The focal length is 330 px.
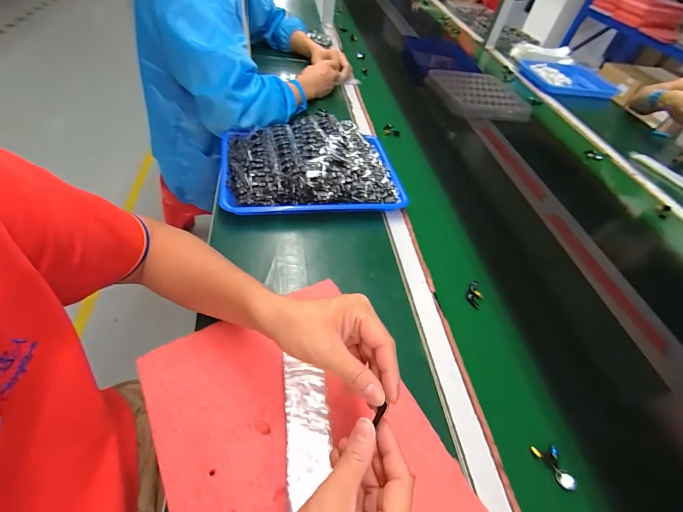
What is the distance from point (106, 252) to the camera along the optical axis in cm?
33.2

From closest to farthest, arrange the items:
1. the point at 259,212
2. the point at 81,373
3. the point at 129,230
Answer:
the point at 81,373 → the point at 129,230 → the point at 259,212

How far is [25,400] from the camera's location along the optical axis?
0.881ft

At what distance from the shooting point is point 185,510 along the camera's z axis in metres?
0.296

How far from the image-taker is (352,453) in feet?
0.844

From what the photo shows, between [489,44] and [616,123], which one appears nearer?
[616,123]

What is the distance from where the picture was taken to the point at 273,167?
22.46 inches

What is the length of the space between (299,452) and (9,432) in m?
0.235

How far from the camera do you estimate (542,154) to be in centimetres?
129.6

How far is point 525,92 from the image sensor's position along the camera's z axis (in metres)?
1.173

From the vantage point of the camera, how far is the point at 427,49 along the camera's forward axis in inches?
51.82

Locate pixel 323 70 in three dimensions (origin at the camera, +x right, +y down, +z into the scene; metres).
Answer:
(-0.047, -0.478, 0.849)

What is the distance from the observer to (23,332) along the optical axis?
0.263 meters

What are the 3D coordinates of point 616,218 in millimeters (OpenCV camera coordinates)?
(1018, -137, 1218)

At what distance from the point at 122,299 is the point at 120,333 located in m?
0.115

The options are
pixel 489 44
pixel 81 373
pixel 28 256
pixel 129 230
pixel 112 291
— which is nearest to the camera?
pixel 28 256

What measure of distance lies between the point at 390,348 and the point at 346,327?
0.042 meters

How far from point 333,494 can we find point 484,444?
0.751 feet

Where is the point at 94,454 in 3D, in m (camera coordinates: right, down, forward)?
(-0.251, 0.201, 0.334)

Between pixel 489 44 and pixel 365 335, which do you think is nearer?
pixel 365 335

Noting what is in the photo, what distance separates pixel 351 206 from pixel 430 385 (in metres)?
0.316

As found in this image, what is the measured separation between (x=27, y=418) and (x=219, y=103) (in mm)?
566
